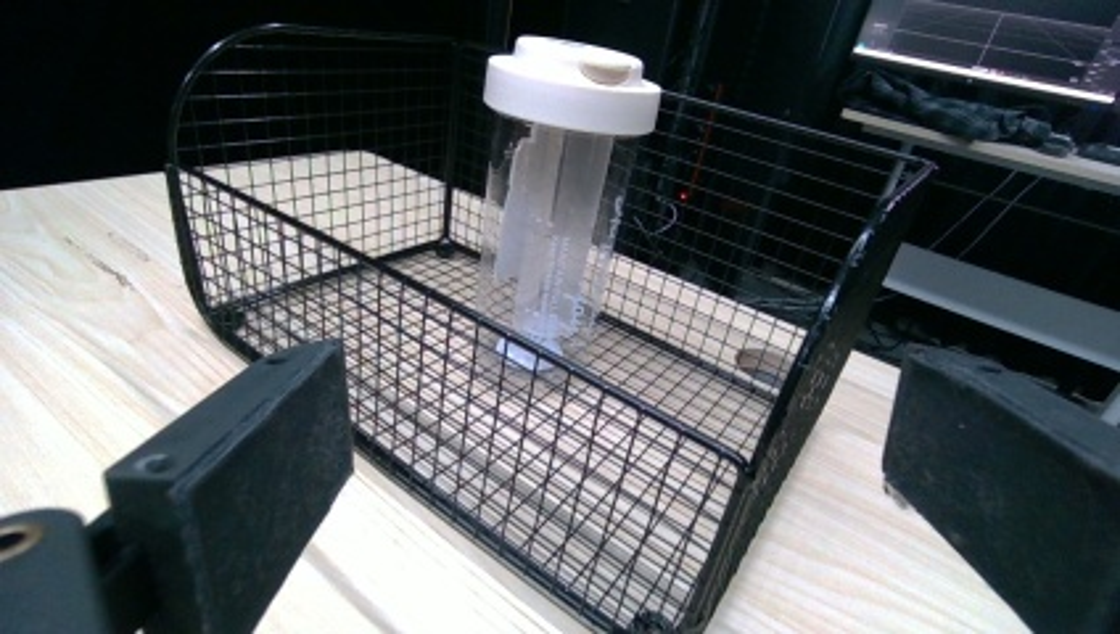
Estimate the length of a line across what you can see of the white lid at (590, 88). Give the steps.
Actual size ≈ 7.9 cm
Edge pixels: (487, 71), (659, 100)
Apparent size = √((659 − 487)² + (100 − 71)²) = 174 px
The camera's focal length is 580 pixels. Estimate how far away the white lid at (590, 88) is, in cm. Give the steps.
Depth = focal length × actual size ÷ apparent size = 580 × 7.9 ÷ 174 = 26.3 cm
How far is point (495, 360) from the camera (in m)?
0.339
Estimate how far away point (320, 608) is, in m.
0.207
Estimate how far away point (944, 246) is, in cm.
179.2
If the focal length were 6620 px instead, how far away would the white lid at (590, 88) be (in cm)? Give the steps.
Depth = focal length × actual size ÷ apparent size = 6620 × 7.9 ÷ 174 = 300.6 cm
